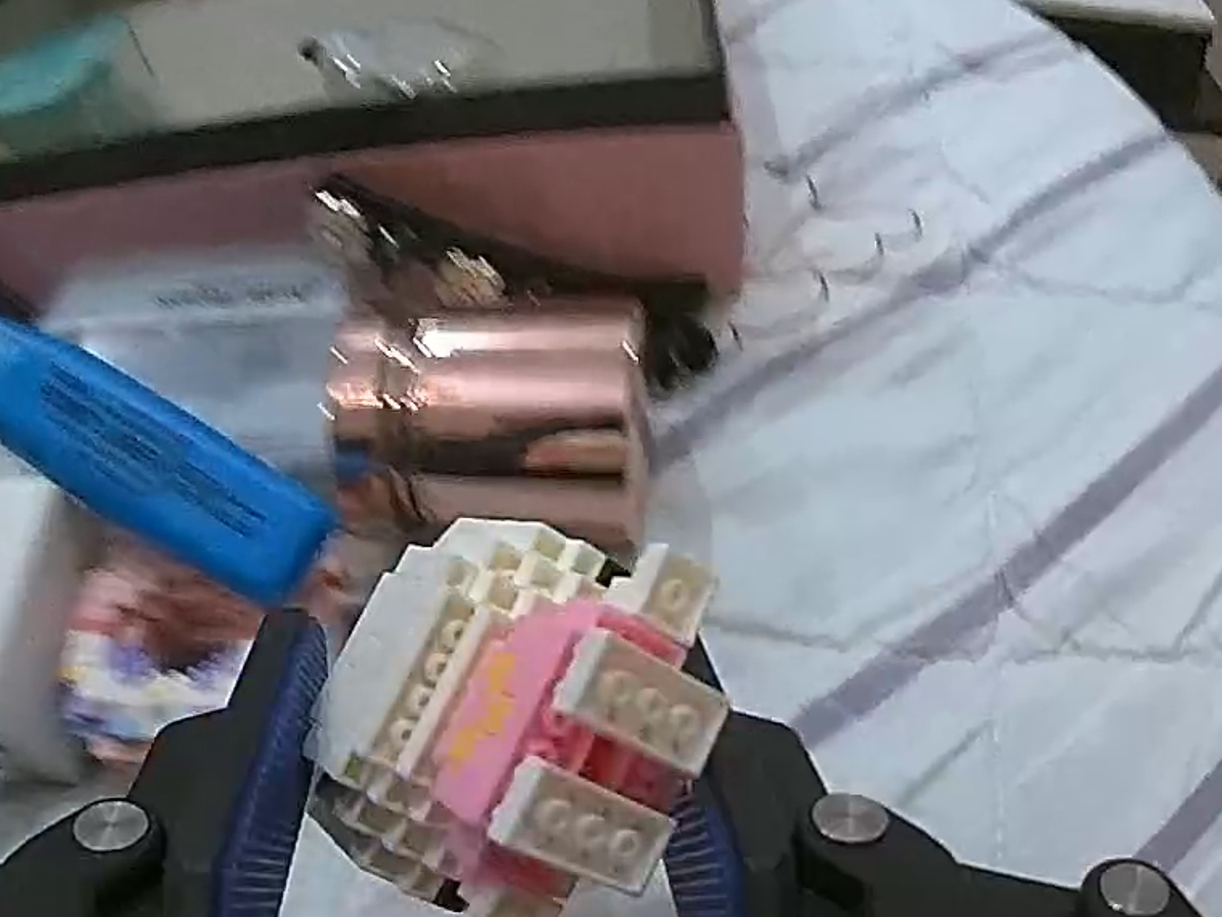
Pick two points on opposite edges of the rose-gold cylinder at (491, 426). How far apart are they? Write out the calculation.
Physical span: about 5.6 cm
Endpoints: (330, 426), (645, 426)
Span in pixels = 645 - 330 = 315 px
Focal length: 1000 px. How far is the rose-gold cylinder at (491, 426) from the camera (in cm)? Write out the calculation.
Distance = focal length * physical span / span in pixels = 1000 * 5.6 / 315 = 17.8 cm
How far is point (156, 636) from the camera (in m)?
0.171
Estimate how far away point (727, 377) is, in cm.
21.1
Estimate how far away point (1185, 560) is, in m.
0.157
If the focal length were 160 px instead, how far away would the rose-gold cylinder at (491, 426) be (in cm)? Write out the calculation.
Distance = focal length * physical span / span in pixels = 160 * 5.6 / 315 = 2.8 cm
